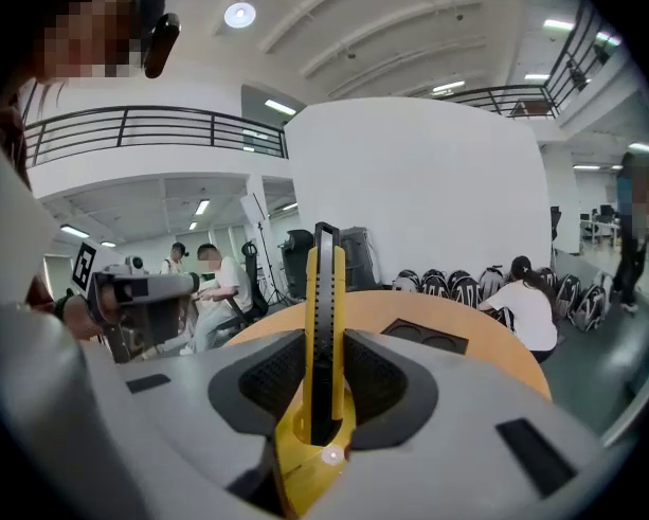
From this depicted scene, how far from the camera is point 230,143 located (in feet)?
8.069

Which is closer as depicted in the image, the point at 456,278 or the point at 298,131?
the point at 456,278

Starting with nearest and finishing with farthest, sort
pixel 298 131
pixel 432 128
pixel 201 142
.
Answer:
pixel 432 128
pixel 201 142
pixel 298 131

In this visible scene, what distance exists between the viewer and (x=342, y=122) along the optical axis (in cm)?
218.4

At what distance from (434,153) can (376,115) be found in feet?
3.431

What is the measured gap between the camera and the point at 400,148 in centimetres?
178.0

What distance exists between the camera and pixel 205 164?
203.3cm

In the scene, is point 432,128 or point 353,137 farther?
point 353,137

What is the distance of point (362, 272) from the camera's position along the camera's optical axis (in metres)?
2.041

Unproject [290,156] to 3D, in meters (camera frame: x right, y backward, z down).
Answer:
(-0.755, -3.132, -2.299)

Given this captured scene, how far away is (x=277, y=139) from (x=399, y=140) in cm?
289.9

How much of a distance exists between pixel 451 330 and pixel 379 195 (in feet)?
6.960

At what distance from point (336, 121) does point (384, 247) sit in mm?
2335

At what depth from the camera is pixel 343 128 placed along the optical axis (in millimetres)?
2210

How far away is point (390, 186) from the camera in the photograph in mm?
2028

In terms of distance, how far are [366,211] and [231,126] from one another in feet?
10.637

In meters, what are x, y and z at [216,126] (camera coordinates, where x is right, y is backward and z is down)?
(-2.081, -2.166, -2.550)

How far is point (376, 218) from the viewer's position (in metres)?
2.277

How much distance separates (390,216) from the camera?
2135 millimetres

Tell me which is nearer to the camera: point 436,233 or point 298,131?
point 436,233

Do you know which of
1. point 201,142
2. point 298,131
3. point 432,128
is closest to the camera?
point 432,128

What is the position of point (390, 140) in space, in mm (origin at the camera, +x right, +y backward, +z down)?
(919, -1828, -1674)

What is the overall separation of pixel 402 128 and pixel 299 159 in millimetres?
2097
